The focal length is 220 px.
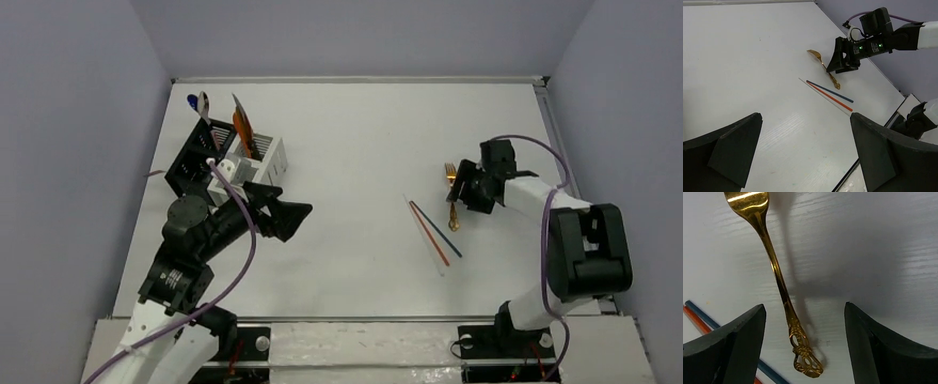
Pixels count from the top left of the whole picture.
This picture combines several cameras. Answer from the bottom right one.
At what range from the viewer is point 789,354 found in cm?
18.7

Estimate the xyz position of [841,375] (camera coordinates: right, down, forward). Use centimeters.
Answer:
(2.6, 7.2, 18.1)

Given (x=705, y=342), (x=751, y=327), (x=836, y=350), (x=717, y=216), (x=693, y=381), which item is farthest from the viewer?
(x=836, y=350)

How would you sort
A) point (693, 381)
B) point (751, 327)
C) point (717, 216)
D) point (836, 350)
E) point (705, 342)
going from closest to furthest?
point (693, 381) < point (705, 342) < point (751, 327) < point (717, 216) < point (836, 350)

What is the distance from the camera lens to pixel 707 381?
2.69 inches

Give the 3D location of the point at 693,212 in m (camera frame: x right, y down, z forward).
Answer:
(-0.085, -0.055, 0.153)

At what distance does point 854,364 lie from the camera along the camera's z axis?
11.6 cm

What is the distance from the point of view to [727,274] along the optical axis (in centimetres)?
16.9

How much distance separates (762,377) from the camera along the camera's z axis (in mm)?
211

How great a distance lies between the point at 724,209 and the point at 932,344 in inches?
6.64

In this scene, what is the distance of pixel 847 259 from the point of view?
0.450 ft

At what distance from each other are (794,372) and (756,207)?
0.468ft

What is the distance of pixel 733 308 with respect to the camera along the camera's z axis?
7.17 inches

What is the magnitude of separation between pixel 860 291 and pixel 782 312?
6.3 cm

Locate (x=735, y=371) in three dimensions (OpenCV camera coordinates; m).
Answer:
(-0.031, 0.034, 0.091)

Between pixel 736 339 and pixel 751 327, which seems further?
pixel 751 327

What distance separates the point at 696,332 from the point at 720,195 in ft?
0.44

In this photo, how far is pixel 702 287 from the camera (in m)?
0.18

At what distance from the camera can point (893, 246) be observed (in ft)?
0.41

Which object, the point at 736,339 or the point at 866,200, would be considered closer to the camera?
the point at 736,339

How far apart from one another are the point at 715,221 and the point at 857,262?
0.338 feet

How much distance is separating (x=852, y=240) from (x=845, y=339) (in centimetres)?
7.5

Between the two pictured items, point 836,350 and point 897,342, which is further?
point 836,350
